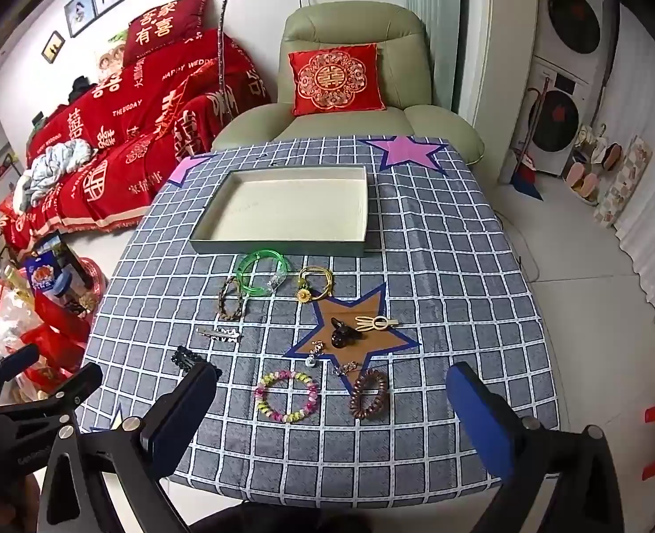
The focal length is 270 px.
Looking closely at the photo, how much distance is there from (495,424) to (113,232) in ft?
6.80

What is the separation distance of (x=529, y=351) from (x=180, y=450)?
15.73 inches

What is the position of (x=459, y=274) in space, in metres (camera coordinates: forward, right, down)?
(0.380, 0.201, 0.009)

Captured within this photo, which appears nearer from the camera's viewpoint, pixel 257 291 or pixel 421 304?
pixel 421 304

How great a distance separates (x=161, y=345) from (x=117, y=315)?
0.14 meters

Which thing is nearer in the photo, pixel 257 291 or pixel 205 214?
pixel 257 291

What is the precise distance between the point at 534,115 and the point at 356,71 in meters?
1.07

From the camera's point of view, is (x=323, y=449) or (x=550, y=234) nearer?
(x=323, y=449)

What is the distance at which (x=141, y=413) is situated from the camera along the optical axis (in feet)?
0.90

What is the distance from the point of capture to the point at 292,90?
3.782ft

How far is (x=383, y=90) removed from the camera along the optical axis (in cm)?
108.0

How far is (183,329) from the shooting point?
35.4 centimetres

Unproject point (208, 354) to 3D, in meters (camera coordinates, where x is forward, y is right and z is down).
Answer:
(0.329, -0.161, 0.116)

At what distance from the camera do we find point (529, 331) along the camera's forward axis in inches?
11.96

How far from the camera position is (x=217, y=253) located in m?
0.44

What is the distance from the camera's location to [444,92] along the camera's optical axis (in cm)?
112.8

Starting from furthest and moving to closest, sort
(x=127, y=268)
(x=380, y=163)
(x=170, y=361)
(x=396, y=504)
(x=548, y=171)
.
1. (x=548, y=171)
2. (x=380, y=163)
3. (x=127, y=268)
4. (x=170, y=361)
5. (x=396, y=504)

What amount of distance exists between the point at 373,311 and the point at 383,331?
0.03 meters

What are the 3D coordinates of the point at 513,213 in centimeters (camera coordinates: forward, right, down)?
(127.8, 106.0, -32.3)

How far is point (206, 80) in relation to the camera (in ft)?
3.27

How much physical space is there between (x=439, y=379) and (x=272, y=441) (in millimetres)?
210

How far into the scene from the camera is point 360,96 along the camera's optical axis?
3.372 ft

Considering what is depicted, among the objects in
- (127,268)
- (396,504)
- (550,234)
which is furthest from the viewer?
(550,234)
